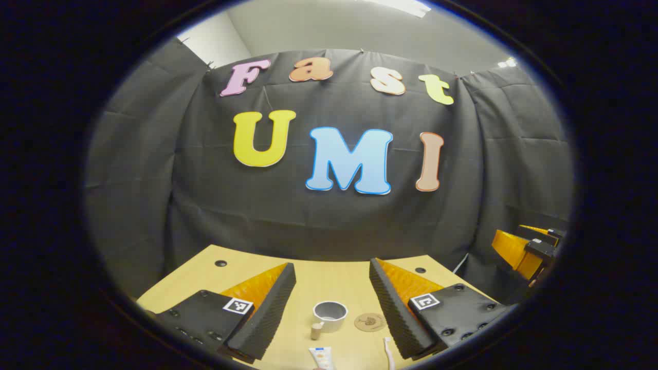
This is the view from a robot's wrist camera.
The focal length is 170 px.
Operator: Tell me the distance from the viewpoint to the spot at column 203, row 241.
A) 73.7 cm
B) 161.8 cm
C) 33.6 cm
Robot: A
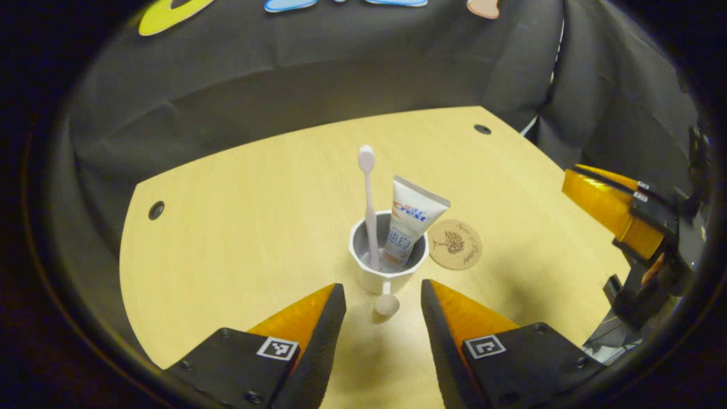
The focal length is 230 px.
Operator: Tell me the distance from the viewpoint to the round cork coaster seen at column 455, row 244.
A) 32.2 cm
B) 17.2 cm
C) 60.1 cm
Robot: A
